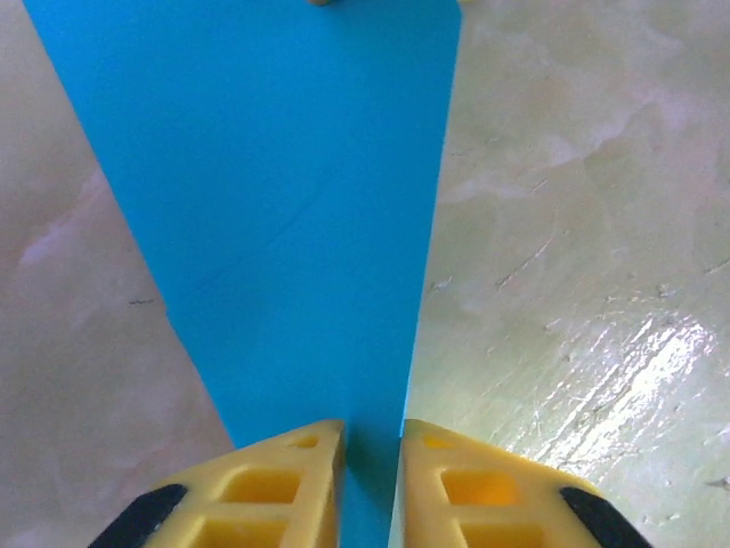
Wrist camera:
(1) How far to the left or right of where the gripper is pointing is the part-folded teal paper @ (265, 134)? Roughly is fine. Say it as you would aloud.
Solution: left by three centimetres
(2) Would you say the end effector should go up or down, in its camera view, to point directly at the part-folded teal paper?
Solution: up
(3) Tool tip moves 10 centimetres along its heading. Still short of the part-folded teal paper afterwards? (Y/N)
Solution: N
